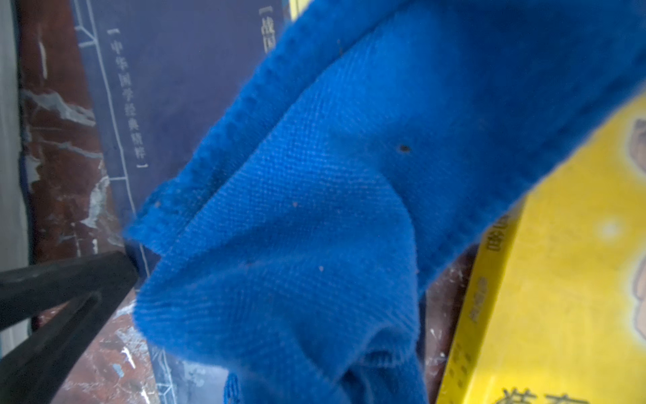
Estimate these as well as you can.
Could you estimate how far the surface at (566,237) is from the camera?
approximately 7.0 centimetres
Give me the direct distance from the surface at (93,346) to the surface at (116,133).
approximately 10.9 centimetres
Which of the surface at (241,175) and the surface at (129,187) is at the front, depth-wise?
the surface at (241,175)
